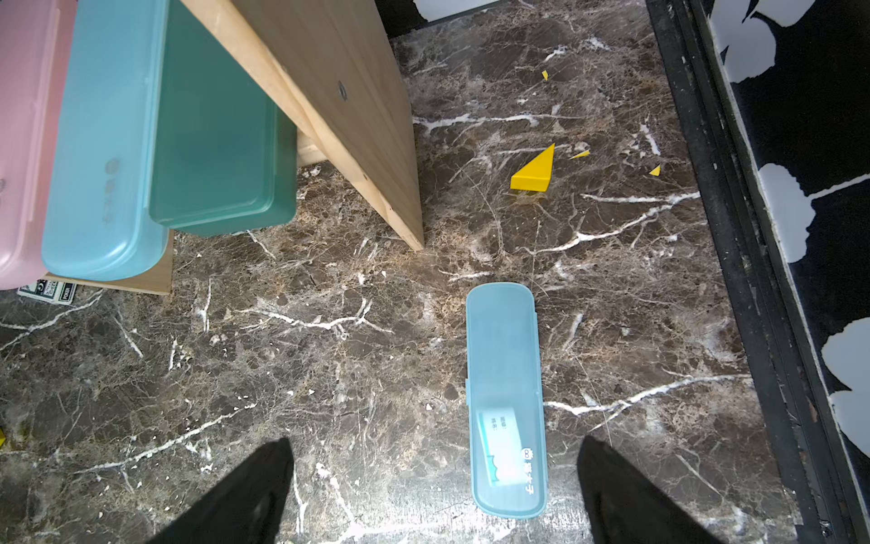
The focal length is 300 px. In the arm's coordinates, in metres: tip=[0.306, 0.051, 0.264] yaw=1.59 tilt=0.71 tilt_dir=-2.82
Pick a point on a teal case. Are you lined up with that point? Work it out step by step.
Teal case: pixel (503, 386)
Spot straight below the gripper: (486, 381)
Gap right in the picture ≈ 0.016 m
Gap up in the picture ≈ -0.004 m
Picture right, in the arm's axes = (cos(yaw), sin(yaw)) = (cos(1.59), sin(1.59)) = (-0.019, 1.000)
Picture up, in the arm's axes = (-sin(yaw), cos(yaw)) = (-1.000, -0.019)
Move = gap right × picture right + gap up × picture up = 0.016 × (-0.019, 1.000) + (-0.004) × (-1.000, -0.019) = (0.004, 0.016) m
New position = tip + move = (0.306, 0.051) + (0.004, 0.016) = (0.310, 0.067) m
Length of the move = √(0.004² + 0.016²) = 0.016 m
Lined up (within 0.02 m)? 0.016 < 0.02, so yes
